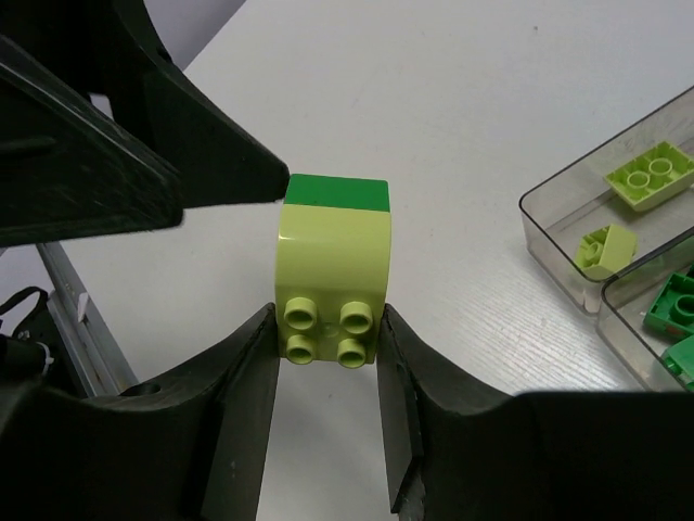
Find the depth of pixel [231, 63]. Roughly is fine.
64 centimetres.
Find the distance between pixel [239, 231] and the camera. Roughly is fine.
47 centimetres.
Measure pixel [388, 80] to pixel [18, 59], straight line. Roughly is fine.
42 centimetres.
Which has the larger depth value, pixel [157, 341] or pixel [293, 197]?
Pixel [157, 341].
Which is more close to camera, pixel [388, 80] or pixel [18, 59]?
Pixel [18, 59].
